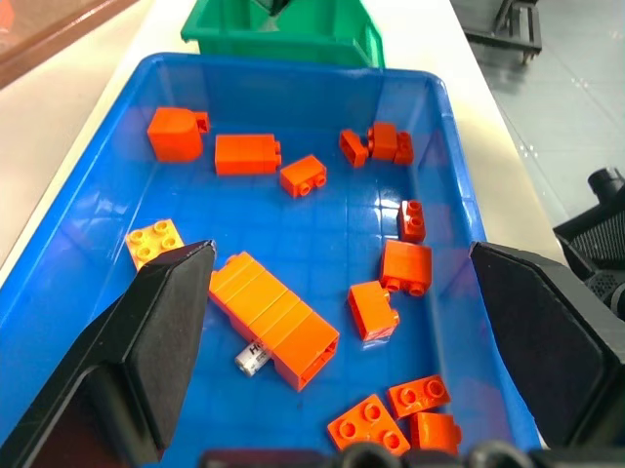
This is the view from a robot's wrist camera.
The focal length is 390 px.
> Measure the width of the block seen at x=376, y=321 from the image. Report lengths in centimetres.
2
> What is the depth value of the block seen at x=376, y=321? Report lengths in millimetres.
212
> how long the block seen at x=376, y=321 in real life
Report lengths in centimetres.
3
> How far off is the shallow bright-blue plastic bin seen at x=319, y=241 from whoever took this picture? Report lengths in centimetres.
26
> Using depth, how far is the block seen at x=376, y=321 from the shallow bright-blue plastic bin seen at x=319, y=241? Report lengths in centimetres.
7
